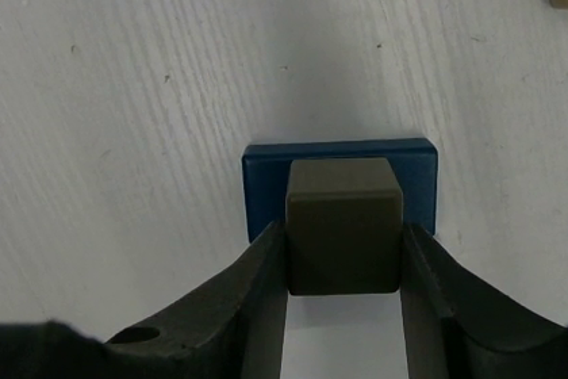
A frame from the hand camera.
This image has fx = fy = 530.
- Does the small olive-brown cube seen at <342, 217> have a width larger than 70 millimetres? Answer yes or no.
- No
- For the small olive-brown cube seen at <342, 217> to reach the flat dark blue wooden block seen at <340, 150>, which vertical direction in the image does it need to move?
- Up
